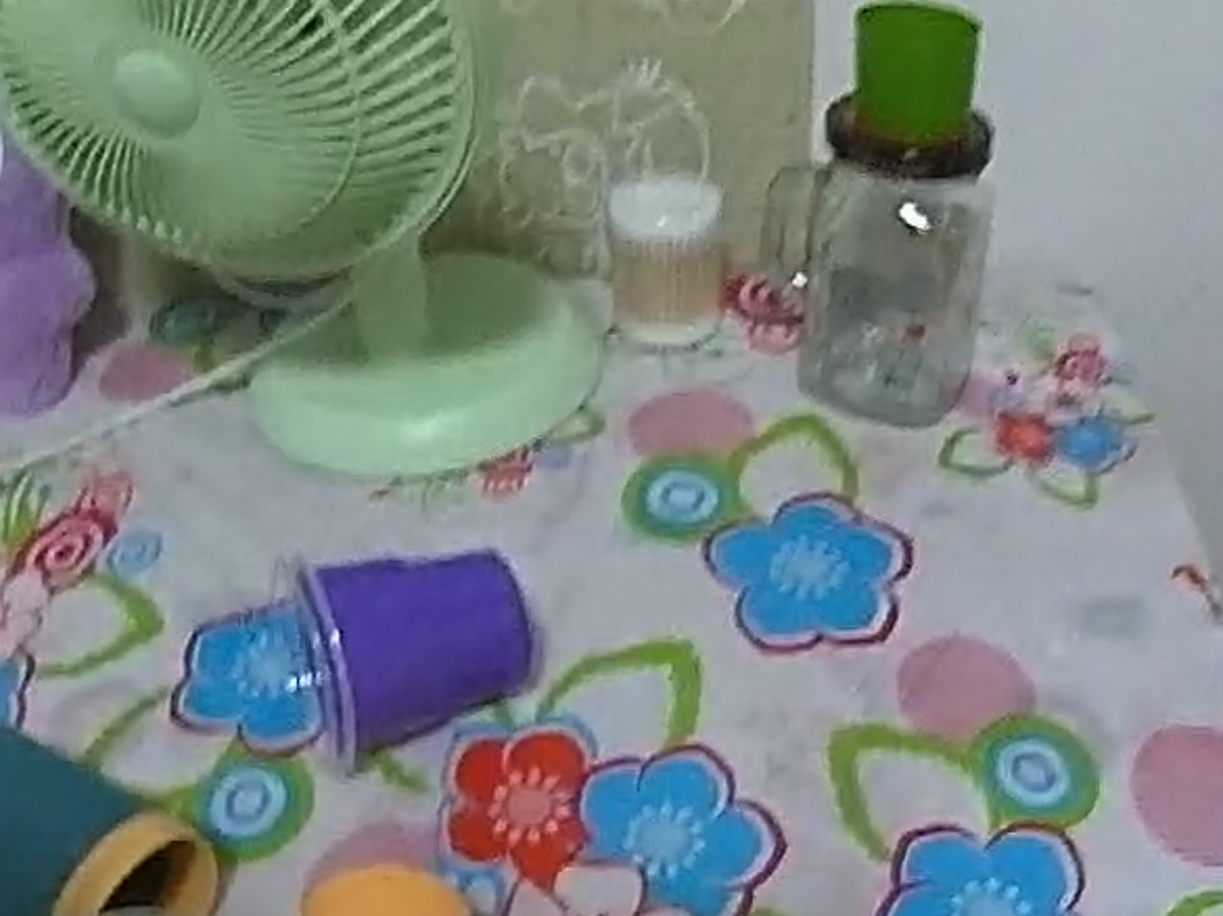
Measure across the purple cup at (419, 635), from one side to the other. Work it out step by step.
Actual size ≈ 5.9 cm
Edge pixels: (401, 559), (441, 724)
Size in pixels = √((441 - 401)² + (724 - 559)²) = 170 px
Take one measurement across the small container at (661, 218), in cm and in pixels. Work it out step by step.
Actual size ≈ 8.5 cm
Edge pixels: (664, 175), (671, 345)
Size in pixels = √((671 - 664)² + (345 - 175)²) = 170 px
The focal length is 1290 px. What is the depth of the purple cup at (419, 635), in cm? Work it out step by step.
Distance = focal length × actual size / size in pixels = 1290 × 5.9 / 170 = 44.8 cm
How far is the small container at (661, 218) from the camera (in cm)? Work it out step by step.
Distance = focal length × actual size / size in pixels = 1290 × 8.5 / 170 = 64.5 cm
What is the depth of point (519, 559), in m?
0.54
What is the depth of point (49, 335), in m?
0.63
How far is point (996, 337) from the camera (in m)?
0.62
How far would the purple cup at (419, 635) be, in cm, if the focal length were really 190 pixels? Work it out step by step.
Distance = focal length × actual size / size in pixels = 190 × 5.9 / 170 = 6.6 cm
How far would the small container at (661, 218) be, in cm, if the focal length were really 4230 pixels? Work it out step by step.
Distance = focal length × actual size / size in pixels = 4230 × 8.5 / 170 = 211.5 cm
